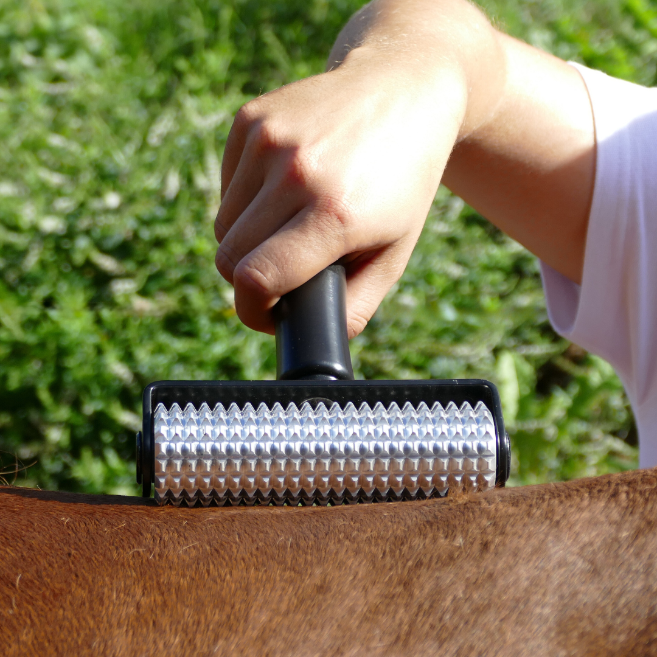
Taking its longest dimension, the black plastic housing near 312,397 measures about 12.7 cm.
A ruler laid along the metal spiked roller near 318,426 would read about 12.6 cm.
